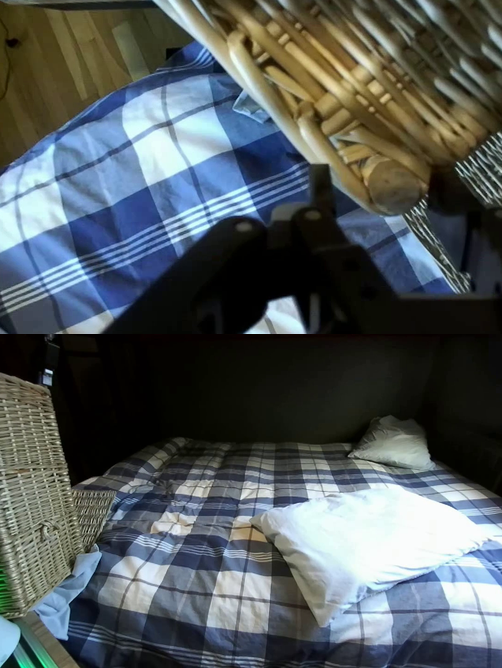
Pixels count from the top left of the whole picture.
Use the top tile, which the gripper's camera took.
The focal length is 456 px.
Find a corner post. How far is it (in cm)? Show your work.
Pixel: (395, 186)
Opposite edges: (368, 163), (412, 207)
Apparent span = √((412 − 368)² + (207 − 163)²) = 62 px
True span ≈ 2.3 cm
Depth = focal length × true span / apparent span = 456 × 2.3 / 62 = 16.9 cm
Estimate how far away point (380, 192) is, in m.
0.168
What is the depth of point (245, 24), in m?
0.171
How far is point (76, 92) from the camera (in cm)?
153.8
